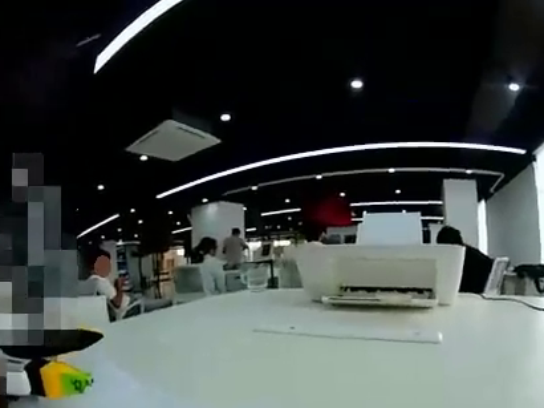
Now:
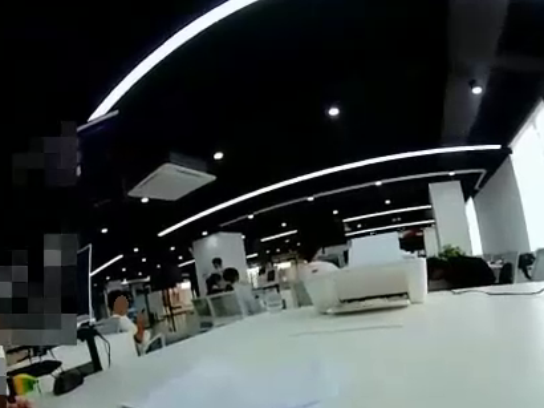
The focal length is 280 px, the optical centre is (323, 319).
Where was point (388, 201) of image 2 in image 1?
[398, 191]
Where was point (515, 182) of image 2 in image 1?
[535, 191]
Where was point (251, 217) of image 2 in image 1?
[255, 189]
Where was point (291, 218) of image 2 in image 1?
[296, 195]
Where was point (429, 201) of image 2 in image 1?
[440, 197]
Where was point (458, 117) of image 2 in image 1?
[486, 114]
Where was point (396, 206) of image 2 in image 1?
[405, 197]
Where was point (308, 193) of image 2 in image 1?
[317, 171]
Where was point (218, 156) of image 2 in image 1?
[225, 117]
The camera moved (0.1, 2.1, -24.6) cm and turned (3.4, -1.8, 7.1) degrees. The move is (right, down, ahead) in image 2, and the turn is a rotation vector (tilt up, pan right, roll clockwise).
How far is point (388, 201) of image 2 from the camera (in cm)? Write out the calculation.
In image 1: (398, 191)
Lens distortion: too large to triangulate
Depth by eye: about 553.7 cm
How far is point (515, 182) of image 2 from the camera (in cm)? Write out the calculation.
In image 1: (535, 191)
Lens distortion: too large to triangulate
Depth by eye: about 336.2 cm
